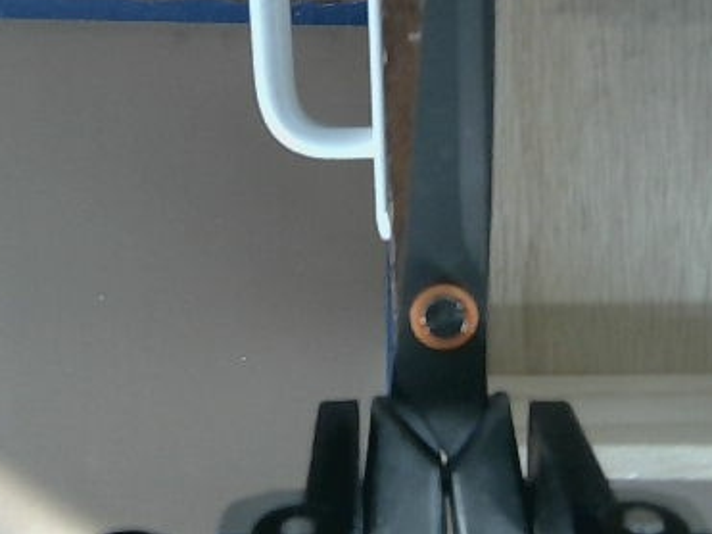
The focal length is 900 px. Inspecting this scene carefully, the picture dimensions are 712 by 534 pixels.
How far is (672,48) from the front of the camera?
0.239 m

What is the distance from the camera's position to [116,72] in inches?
14.47

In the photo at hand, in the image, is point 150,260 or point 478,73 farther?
point 150,260

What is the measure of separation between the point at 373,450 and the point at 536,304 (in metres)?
0.129

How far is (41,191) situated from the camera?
38.1 cm

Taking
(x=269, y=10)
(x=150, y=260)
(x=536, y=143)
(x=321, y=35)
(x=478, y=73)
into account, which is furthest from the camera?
(x=150, y=260)

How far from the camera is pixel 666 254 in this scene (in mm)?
250

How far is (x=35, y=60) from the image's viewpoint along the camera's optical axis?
1.209 feet

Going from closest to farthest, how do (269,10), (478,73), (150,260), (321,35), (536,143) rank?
(478,73), (269,10), (536,143), (321,35), (150,260)

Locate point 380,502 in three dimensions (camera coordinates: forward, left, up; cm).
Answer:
(14.1, -0.4, -3.7)

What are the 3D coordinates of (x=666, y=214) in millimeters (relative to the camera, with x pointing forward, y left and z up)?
(247, -87, 15)

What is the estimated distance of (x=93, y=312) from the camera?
391 millimetres

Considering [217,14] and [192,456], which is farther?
[192,456]

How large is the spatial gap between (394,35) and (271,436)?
9.87 inches

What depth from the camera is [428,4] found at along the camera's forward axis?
0.131 metres

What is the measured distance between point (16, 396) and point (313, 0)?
0.215m

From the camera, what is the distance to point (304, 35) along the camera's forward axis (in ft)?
1.181

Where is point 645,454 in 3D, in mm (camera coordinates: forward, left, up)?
(217, -70, -45)

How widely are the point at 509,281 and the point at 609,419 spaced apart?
4.9 centimetres

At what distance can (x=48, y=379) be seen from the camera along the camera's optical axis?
0.400m

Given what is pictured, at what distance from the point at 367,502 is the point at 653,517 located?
0.155 feet

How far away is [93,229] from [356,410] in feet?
0.849

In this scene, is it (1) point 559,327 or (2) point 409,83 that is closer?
(2) point 409,83
